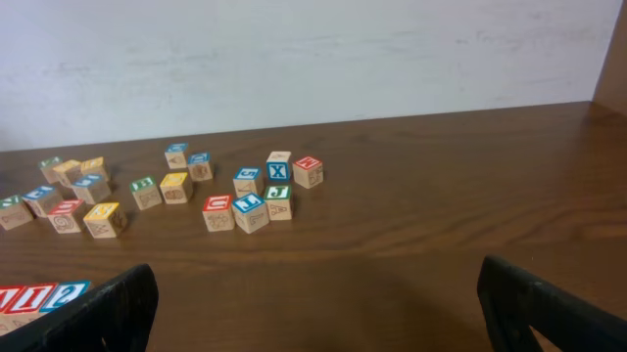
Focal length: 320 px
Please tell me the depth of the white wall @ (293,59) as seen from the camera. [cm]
56.0 cm
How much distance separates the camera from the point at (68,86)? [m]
0.565 m
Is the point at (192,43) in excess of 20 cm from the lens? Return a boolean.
true
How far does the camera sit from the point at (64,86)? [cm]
56.5 cm
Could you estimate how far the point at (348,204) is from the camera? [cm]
39.5 cm
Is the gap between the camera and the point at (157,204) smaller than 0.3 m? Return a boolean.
false
